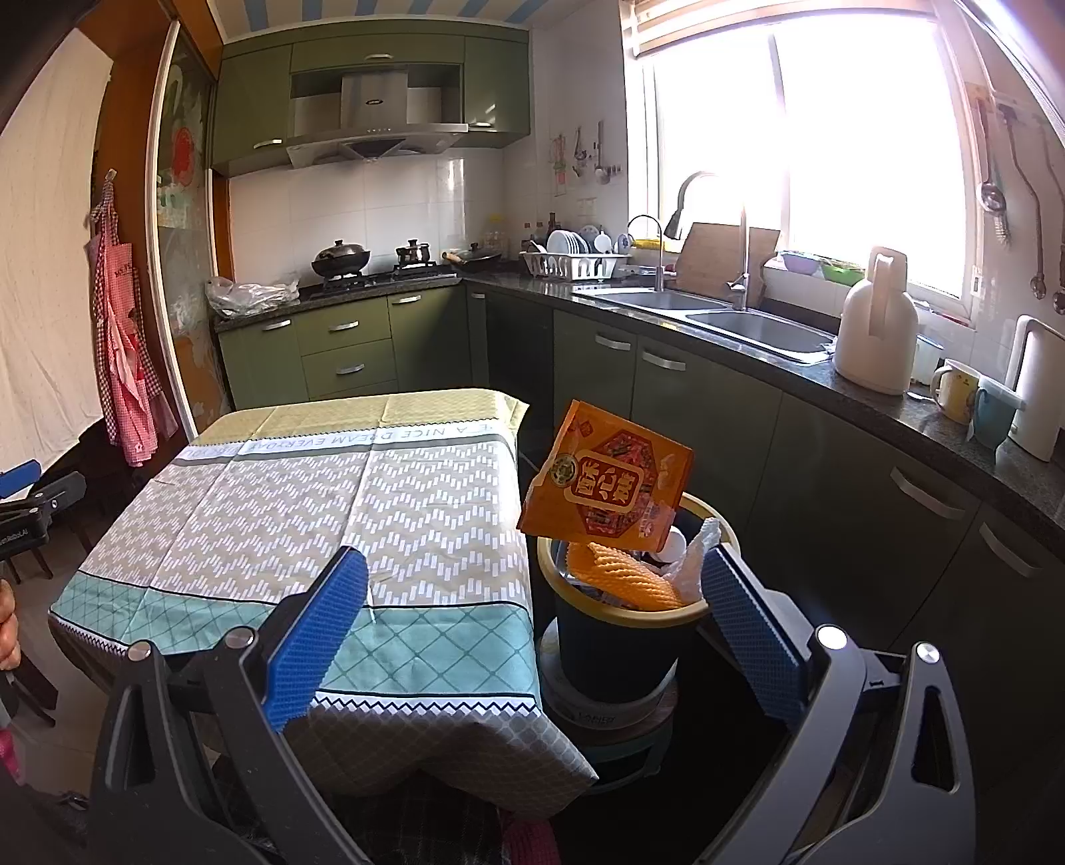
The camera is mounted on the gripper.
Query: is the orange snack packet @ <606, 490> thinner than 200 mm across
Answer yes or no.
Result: yes
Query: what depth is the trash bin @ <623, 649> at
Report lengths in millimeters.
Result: 398 mm
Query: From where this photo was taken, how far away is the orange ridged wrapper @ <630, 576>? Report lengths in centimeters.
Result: 35.4 cm
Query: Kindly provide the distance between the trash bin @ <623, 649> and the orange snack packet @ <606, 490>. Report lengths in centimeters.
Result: 19.0 cm
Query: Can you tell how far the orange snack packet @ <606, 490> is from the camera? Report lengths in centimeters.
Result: 35.8 cm
